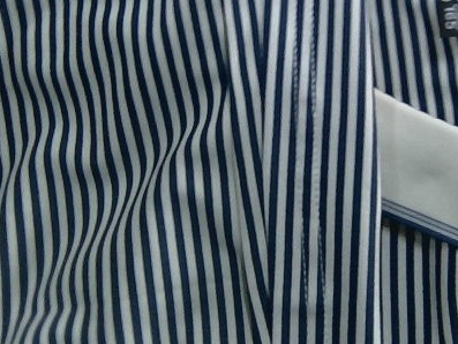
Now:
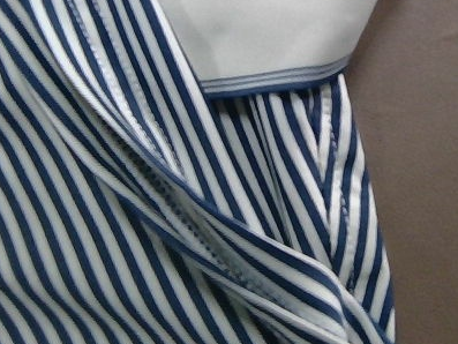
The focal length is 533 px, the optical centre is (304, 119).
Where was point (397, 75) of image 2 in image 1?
out of view
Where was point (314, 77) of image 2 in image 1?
out of view
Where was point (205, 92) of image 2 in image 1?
[403, 218]
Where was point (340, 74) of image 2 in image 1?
out of view
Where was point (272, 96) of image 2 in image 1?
out of view
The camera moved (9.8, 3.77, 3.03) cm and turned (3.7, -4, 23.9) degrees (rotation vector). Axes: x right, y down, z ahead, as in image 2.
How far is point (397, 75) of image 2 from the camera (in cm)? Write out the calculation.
Same point in image 1: out of view, so can't triangulate
Depth by eye ≈ 16.4 cm
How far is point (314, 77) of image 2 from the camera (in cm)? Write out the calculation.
Same point in image 1: out of view, so can't triangulate
Depth by eye ≈ 16.2 cm
